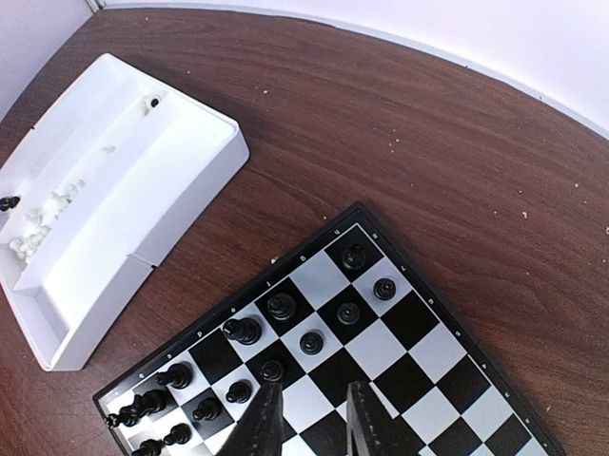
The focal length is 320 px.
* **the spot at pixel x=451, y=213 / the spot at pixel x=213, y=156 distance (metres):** 0.20
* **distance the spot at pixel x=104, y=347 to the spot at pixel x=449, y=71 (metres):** 0.45
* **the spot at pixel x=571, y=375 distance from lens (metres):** 0.19
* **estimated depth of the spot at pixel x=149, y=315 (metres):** 0.24
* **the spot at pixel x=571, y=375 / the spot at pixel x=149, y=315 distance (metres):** 0.37
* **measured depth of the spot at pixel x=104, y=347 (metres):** 0.23
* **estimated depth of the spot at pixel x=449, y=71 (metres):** 0.31
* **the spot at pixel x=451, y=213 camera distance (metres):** 0.25
